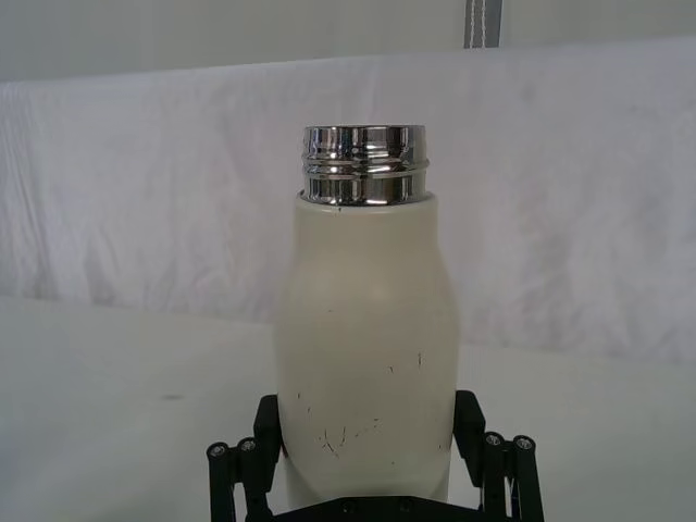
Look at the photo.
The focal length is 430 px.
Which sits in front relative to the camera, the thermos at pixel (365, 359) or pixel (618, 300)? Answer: thermos at pixel (365, 359)
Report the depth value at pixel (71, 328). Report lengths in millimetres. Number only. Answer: 525
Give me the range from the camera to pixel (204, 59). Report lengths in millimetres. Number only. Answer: 774
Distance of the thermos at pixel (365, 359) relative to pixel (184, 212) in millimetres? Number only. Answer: 516
